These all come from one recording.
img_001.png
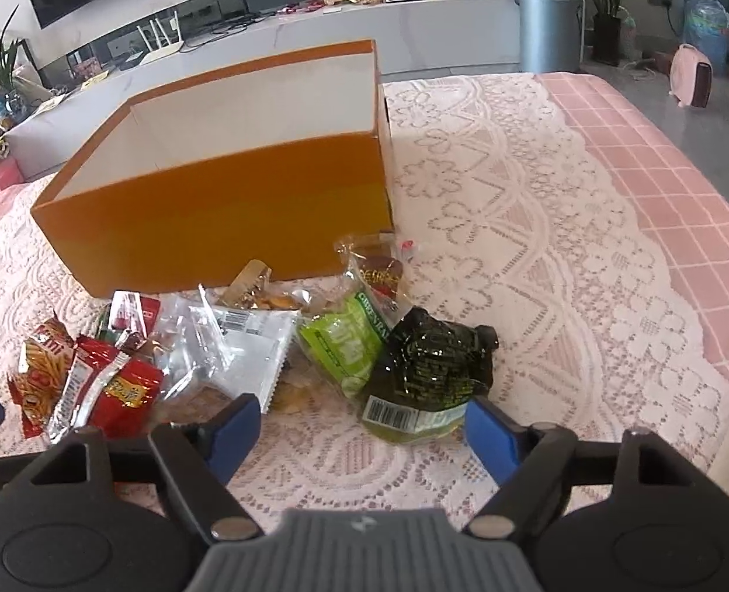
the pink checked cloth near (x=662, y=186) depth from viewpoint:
0.353 m
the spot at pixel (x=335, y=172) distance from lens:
0.264 m
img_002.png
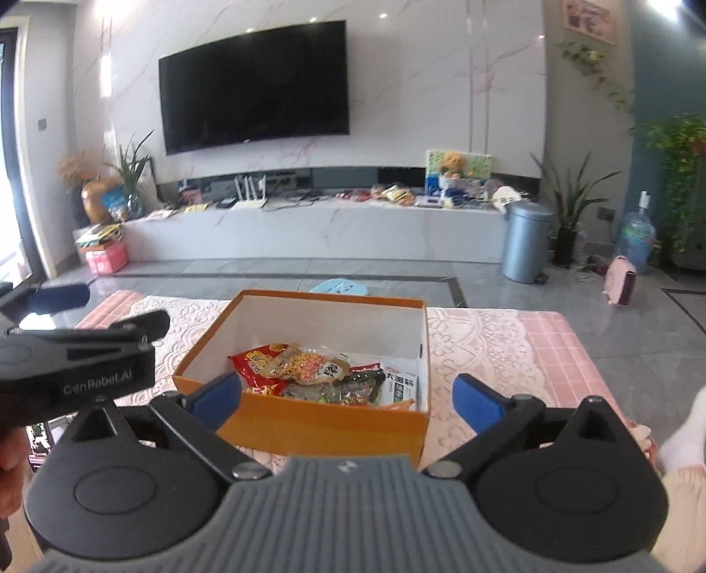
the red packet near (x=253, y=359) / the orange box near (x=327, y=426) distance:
0.202 m
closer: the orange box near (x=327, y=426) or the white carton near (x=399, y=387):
The orange box
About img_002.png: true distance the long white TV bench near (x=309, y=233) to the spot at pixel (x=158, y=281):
0.960 m
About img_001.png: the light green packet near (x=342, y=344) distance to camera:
0.238 m
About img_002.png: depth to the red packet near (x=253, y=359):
0.481 m
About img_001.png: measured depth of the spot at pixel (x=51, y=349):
0.266 m
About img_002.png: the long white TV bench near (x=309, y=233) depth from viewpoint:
1.816 m
